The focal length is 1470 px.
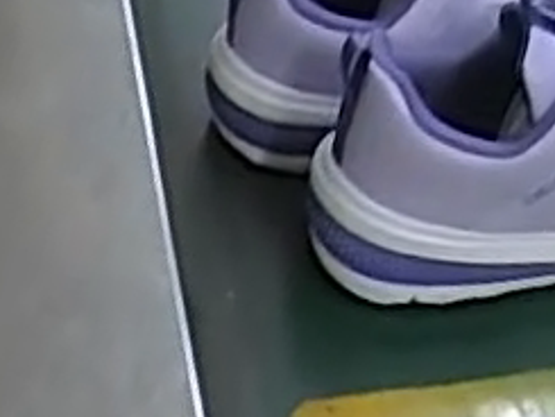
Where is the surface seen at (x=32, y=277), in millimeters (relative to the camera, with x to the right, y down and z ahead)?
(-105, 30, 630)

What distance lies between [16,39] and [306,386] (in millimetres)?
301

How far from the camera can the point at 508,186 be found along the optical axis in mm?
616

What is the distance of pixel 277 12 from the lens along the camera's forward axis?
0.678 m

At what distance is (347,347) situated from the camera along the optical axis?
2.139 ft

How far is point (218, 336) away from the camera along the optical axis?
2.144 ft

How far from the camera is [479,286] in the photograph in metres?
0.654

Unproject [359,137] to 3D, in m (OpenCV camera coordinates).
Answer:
(0.035, -0.031, 0.633)

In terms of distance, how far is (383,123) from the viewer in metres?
0.622

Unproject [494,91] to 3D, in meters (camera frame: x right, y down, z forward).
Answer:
(0.096, -0.052, 0.648)

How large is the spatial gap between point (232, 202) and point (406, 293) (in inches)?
4.07

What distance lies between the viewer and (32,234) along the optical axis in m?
0.654

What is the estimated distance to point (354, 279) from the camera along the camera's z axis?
65.4cm

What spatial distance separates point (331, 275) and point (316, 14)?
121 mm

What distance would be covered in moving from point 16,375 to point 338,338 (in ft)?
0.486

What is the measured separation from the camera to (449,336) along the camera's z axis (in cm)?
66.7

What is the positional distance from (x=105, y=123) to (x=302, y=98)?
0.350 ft

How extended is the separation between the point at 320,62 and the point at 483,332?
0.476 ft
